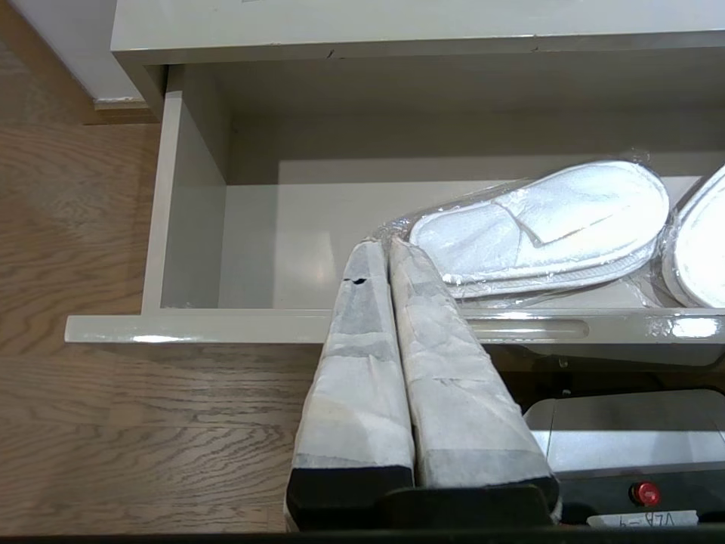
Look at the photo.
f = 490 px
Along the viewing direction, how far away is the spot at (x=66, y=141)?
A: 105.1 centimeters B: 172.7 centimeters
A: 105.1 centimeters
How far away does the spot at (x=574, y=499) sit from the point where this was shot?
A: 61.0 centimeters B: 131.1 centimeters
A: 61.0 centimeters
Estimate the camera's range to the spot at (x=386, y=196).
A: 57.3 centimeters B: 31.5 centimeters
A: 57.3 centimeters
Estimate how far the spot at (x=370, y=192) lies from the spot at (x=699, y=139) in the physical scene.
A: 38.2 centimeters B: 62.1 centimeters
A: 38.2 centimeters
